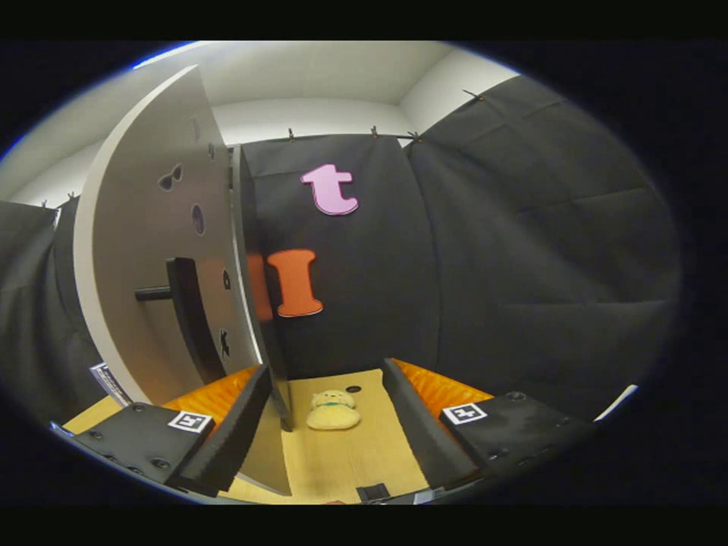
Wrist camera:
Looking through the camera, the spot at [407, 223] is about 940 mm away.
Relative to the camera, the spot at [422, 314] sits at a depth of 948 mm.
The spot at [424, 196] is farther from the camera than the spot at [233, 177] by 538 mm.
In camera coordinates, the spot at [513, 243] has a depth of 712 mm.
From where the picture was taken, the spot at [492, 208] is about 752 mm away.
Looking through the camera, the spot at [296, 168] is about 865 mm away.
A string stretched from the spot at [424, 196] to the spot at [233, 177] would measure 754 mm.
